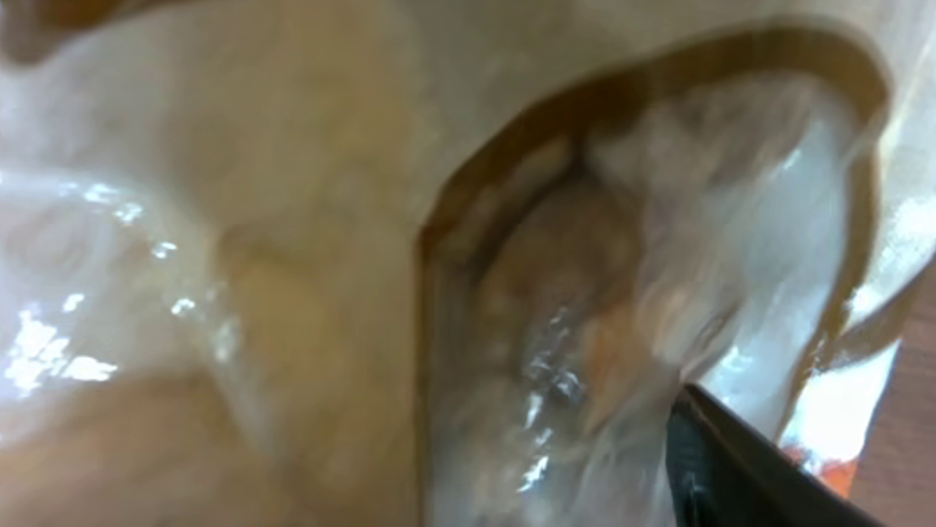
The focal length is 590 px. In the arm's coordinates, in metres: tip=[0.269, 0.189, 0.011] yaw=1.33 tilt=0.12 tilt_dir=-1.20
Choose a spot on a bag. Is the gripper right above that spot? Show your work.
Bag: at (397, 184)
Where the gripper would land: (521, 364)
Offset right in the picture ≈ -0.022 m
Offset up in the picture ≈ 0.031 m
Picture right, in the arm's axes = (cos(yaw), sin(yaw)) = (cos(1.33), sin(1.33)) = (0.238, 0.971)
Picture up, in the arm's axes = (-sin(yaw), cos(yaw)) = (-0.971, 0.238)
Move = offset right · picture right + offset up · picture up = -0.022 · (0.238, 0.971) + 0.031 · (-0.971, 0.238) = (-0.035, -0.014) m
New position = tip + move = (0.269, 0.189) + (-0.035, -0.014) = (0.234, 0.175) m
Distance to move = √((-0.035)² + (-0.014)²) = 0.038 m
Lined up (within 0.02 m)? 0.038 ≥ 0.02, so no
